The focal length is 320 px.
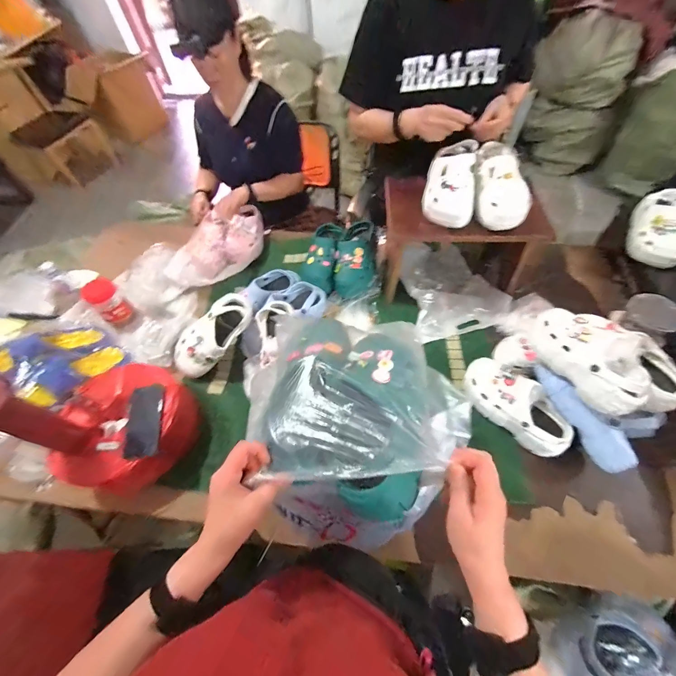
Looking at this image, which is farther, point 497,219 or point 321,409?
point 497,219

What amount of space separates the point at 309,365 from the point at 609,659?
34.41 inches

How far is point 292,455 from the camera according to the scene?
0.40m

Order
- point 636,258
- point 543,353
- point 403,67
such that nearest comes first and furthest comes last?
1. point 543,353
2. point 403,67
3. point 636,258

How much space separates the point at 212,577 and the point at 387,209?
0.86 metres

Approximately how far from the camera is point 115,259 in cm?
139.9

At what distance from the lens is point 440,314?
0.97 m

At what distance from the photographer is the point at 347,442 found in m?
0.38

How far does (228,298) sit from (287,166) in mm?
698

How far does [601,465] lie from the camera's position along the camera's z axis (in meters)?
0.70

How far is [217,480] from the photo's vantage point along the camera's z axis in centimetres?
38.7

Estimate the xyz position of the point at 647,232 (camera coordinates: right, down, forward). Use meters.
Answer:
(0.902, -0.307, 0.946)

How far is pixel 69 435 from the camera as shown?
2.319 ft

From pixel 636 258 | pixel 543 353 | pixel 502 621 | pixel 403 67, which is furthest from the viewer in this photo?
pixel 636 258

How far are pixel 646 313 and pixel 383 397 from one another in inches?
34.29

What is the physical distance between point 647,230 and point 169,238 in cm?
173.1

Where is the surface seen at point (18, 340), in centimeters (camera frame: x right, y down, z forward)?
(-82.2, 0.6, 83.4)

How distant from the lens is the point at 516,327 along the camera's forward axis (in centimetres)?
95.5

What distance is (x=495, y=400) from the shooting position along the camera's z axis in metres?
0.79

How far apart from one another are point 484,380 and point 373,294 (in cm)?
39.1

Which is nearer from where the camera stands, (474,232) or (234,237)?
(474,232)

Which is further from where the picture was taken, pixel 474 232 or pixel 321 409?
pixel 474 232

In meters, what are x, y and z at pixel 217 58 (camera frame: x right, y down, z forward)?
(-0.357, -0.829, 0.961)
